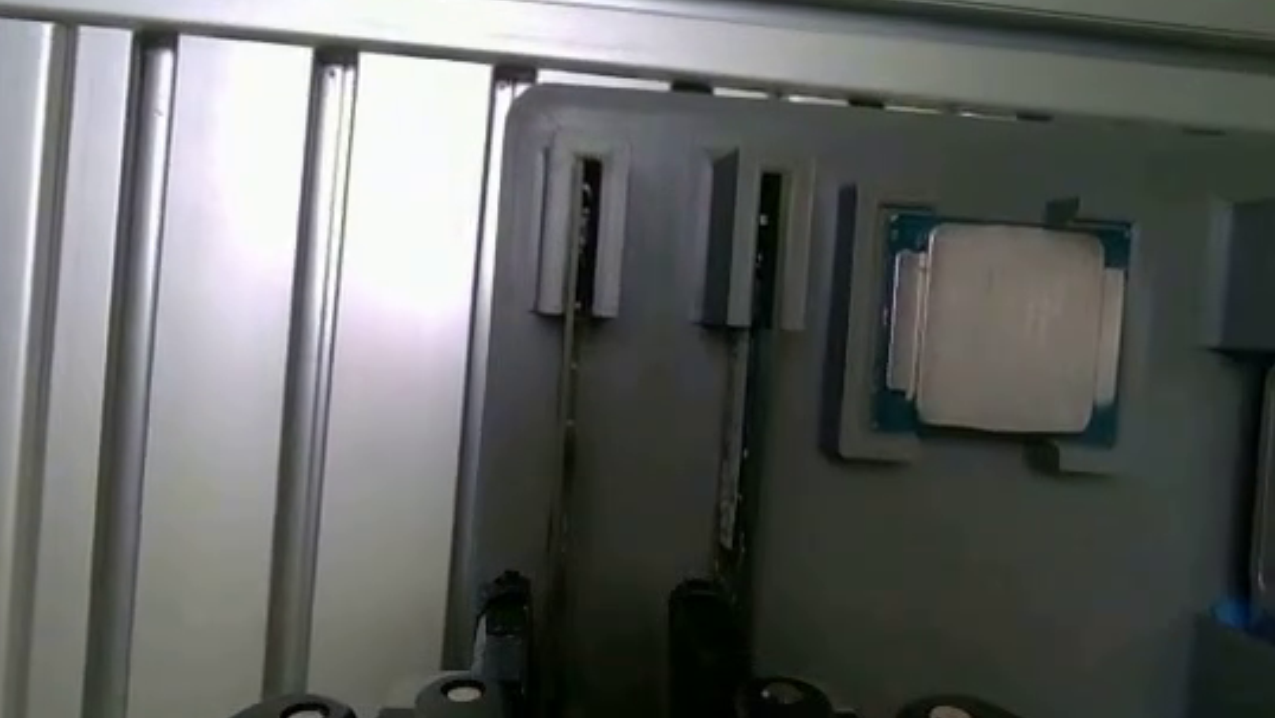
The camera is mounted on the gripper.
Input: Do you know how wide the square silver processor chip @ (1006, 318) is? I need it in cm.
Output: Just about 4.8 centimeters.
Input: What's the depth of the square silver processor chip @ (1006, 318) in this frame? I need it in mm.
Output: Looks like 188 millimeters.
